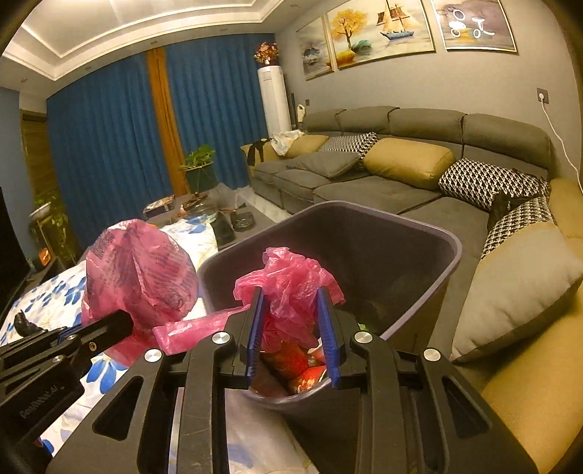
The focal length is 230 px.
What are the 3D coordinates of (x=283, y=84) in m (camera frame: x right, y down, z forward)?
(-0.106, -2.152, 2.713)

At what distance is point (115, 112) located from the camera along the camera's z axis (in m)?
2.02

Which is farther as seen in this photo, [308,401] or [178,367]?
[308,401]

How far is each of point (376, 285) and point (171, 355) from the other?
29.8 centimetres

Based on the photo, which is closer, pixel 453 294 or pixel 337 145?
pixel 453 294

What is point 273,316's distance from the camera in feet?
0.36

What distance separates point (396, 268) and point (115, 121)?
11.247 feet

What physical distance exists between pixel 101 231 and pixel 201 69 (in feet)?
8.77

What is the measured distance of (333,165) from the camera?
1611 mm

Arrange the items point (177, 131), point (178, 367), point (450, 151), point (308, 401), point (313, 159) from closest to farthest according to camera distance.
point (178, 367), point (308, 401), point (450, 151), point (313, 159), point (177, 131)

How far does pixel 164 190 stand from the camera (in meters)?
2.77

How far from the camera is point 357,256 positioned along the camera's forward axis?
0.33m

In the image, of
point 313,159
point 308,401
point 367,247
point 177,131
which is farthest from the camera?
point 177,131

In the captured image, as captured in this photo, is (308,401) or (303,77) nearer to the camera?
(308,401)

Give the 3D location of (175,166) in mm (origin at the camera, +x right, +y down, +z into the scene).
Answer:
(-1572, -966, 2744)

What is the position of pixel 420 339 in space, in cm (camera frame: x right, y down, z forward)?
(12.8, 10.1, 18.6)

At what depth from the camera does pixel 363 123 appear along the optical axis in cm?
179.7

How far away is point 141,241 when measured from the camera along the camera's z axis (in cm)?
12.1

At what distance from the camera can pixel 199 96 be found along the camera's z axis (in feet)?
8.28

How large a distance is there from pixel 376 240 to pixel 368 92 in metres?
2.17

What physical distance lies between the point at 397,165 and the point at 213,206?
3.724 feet

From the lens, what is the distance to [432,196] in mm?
1102

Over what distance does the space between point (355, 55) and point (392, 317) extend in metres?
2.41
